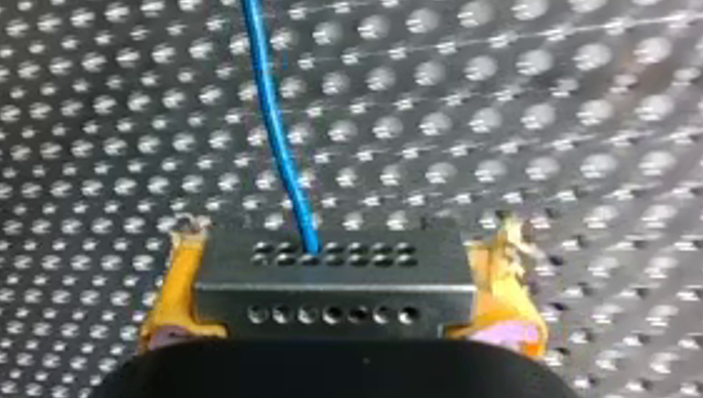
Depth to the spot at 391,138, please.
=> About 311 millimetres from the camera.
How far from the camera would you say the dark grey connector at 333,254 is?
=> That's 122 millimetres.
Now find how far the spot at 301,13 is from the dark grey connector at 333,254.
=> About 207 millimetres, straight-line.
